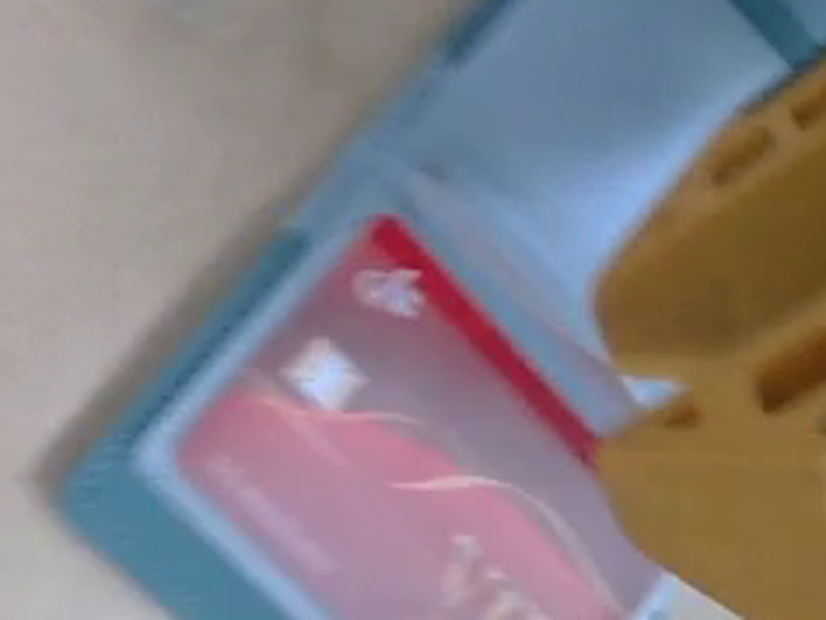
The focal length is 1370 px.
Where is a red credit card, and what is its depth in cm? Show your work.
Pixel: (383, 443)
Edge pixels: (327, 615), (550, 393)
Size in the image = √((550 - 327)² + (615 - 393)²) = 315 px
True size ≈ 5.5 cm
Distance from the camera = focal length × true size / size in the image = 1370 × 5.5 / 315 = 23.9 cm
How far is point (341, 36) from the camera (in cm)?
23.5
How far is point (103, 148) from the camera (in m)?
0.221
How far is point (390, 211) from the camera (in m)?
0.231
